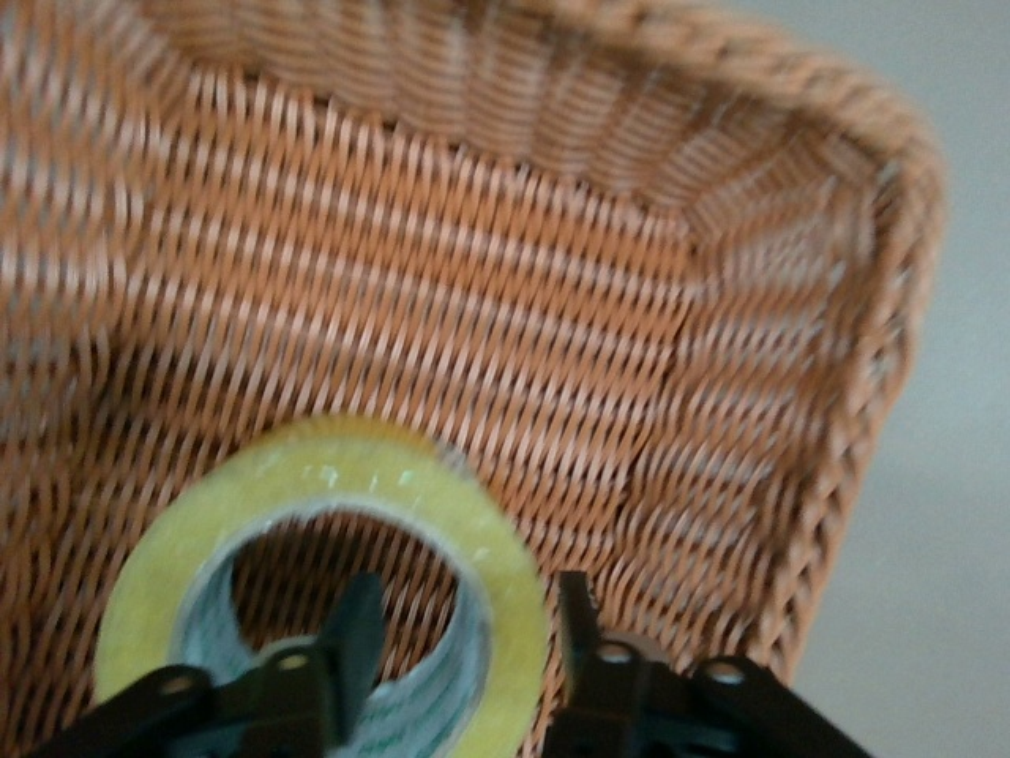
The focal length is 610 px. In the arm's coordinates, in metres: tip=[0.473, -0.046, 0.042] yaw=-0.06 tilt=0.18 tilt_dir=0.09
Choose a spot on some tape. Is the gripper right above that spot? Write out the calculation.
Tape: at (464, 703)
Spot straight below the gripper: (468, 603)
Offset right in the image ≈ -0.003 m
Offset up in the image ≈ -0.024 m
Image right, in the arm's axes = (cos(yaw), sin(yaw)) = (cos(-0.06), sin(-0.06)) = (0.998, -0.060)
Image up, in the arm's axes = (-sin(yaw), cos(yaw)) = (0.060, 0.998)
Move = offset right × image right + offset up × image up = -0.003 × (0.998, -0.060) + (-0.024) × (0.060, 0.998) = (-0.004, -0.024) m
Goal = tip + move = (0.473, -0.046) + (-0.004, -0.024) = (0.469, -0.070) m
Length of the move = √((-0.004)² + (-0.024)²) = 0.024 m
Lined up (within 0.02 m)? 0.024 ≥ 0.02, so no
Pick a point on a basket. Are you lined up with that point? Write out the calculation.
Basket: at (611, 245)
Spot straight below the gripper: (468, 603)
Offset right in the image ≈ 0.051 m
Offset up in the image ≈ 0.099 m
Image right, in the arm's axes = (cos(yaw), sin(yaw)) = (cos(-0.06), sin(-0.06)) = (0.998, -0.060)
Image up, in the arm's axes = (-sin(yaw), cos(yaw)) = (0.060, 0.998)
Move = offset right × image right + offset up × image up = 0.051 × (0.998, -0.060) + 0.099 × (0.060, 0.998) = (0.057, 0.096) m
Goal = tip + move = (0.473, -0.046) + (0.057, 0.096) = (0.530, 0.050) m
Length of the move = √(0.057² + 0.096²) = 0.112 m
Lined up (within 0.02 m)? 0.112 ≥ 0.02, so no
